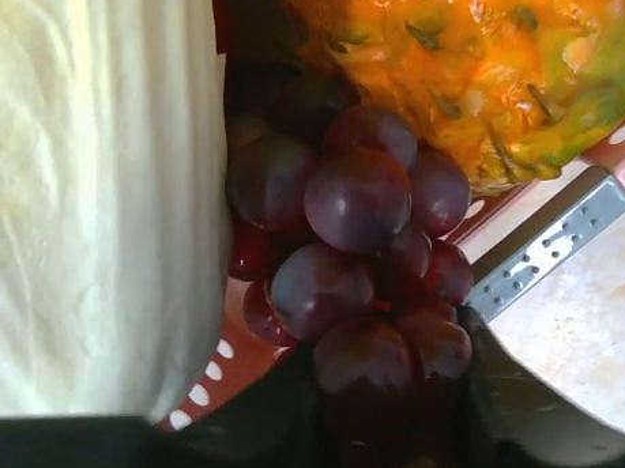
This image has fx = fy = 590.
| farther target (the surface at (200, 328), the surface at (522, 415)) | The surface at (200, 328). |
| farther target (the surface at (51, 214), the surface at (612, 385)) | The surface at (612, 385). |
| farther target (the surface at (613, 400), the surface at (331, 381)) | The surface at (613, 400). |
